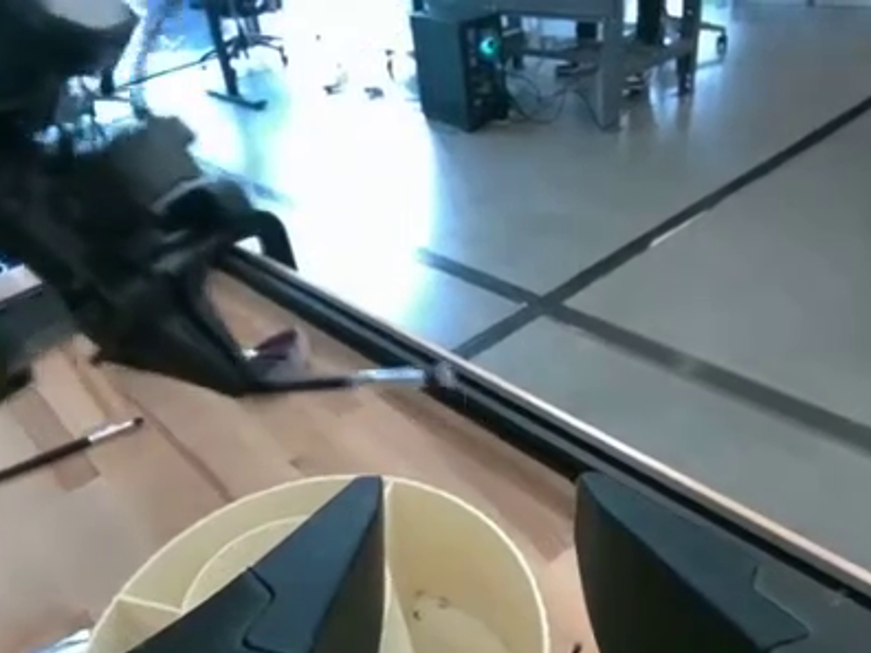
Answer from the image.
Measured from the fingertips, the cream holder at [465, 638] is 0.167 m away.
